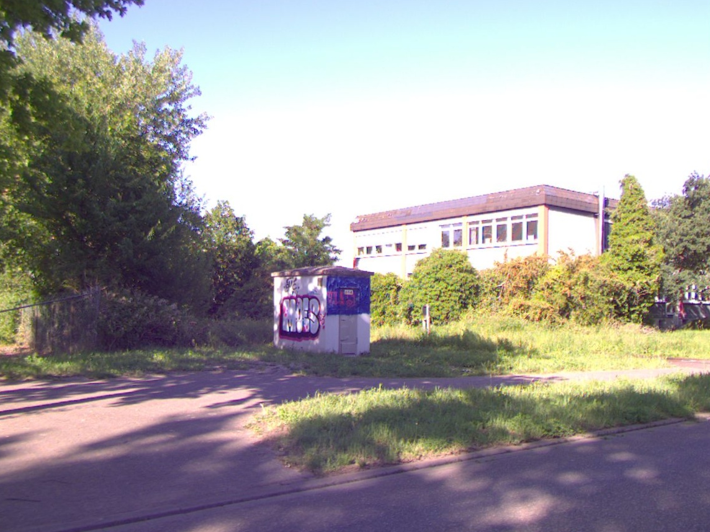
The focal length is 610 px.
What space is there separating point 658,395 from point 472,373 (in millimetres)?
3818

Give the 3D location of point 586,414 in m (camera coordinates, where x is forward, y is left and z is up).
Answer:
(8.07, -2.93, -1.83)

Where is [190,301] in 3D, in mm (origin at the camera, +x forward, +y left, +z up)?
(21251, 5857, -1221)

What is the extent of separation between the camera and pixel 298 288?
60.3 ft

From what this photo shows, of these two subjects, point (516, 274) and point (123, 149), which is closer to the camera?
point (123, 149)

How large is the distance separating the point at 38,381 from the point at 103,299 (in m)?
8.20

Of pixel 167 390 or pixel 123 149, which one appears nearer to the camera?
pixel 167 390

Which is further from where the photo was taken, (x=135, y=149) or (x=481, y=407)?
(x=135, y=149)

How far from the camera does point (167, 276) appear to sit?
21.2 meters

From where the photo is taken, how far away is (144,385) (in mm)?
9483

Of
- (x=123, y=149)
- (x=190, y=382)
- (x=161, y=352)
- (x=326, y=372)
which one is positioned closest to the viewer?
(x=190, y=382)

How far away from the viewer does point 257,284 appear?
49652mm

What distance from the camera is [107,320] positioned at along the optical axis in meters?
17.0

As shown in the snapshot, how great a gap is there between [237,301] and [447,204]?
61.1ft

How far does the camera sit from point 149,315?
18274mm

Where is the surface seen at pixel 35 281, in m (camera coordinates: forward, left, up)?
(23.48, 12.89, -0.59)

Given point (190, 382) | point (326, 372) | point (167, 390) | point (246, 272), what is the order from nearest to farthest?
point (167, 390) → point (190, 382) → point (326, 372) → point (246, 272)

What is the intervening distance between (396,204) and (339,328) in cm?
3270

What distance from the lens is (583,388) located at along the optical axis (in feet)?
32.3

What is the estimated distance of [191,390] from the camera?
29.7 ft

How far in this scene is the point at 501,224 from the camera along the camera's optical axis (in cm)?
4877

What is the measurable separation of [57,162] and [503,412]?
16.0 meters

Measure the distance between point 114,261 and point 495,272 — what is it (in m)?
20.7
